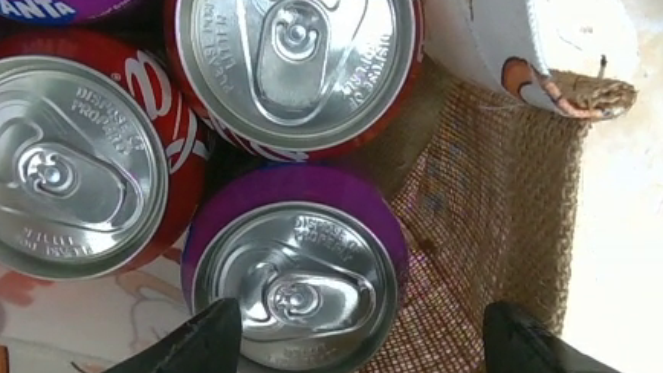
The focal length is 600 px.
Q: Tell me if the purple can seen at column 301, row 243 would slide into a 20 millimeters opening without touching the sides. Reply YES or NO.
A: NO
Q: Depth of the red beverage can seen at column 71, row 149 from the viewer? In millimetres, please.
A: 133 millimeters
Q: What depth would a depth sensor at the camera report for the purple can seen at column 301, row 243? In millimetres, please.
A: 147 millimeters
